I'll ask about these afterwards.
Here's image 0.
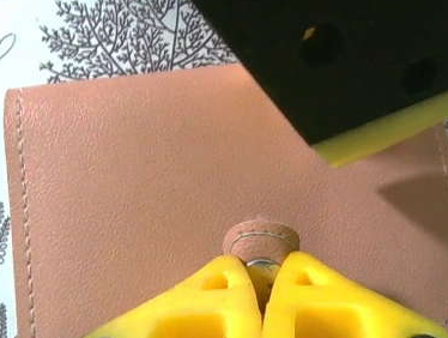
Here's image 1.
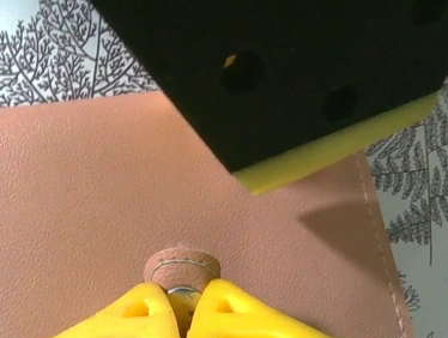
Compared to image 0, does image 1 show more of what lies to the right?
yes

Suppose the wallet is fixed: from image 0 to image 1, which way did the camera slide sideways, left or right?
right

